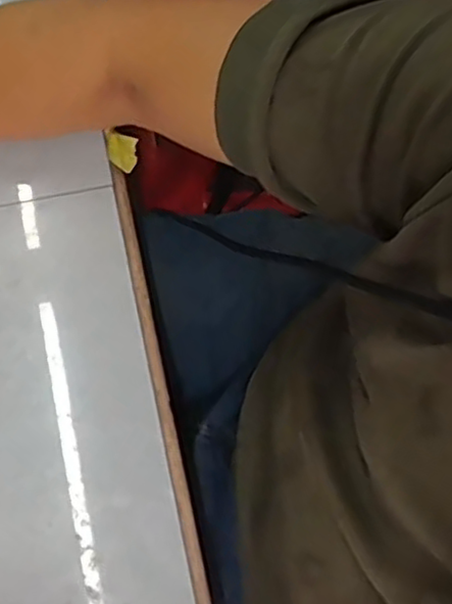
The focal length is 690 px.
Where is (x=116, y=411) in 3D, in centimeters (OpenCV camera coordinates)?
(-7.5, 7.1, 47.6)

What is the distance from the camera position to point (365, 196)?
1.031 feet

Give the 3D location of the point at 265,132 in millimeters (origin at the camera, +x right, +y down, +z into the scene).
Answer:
(18, -80, 322)

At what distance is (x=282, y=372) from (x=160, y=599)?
0.554 feet

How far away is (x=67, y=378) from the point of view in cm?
46.7

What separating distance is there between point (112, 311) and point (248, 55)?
22.3cm

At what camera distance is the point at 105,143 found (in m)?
0.48

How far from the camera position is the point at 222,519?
24.61 inches

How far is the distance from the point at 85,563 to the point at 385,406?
0.743 feet

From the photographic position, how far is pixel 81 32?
34.7 centimetres

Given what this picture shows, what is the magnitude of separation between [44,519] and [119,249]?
182 millimetres

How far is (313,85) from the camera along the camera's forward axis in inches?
12.01

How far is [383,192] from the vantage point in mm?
306

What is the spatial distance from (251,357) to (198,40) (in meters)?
0.31

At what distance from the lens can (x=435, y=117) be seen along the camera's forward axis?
10.38 inches

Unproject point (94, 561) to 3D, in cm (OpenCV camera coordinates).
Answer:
(-8.7, 16.3, 46.6)

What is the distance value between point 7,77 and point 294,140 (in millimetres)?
172

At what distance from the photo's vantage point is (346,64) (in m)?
0.30
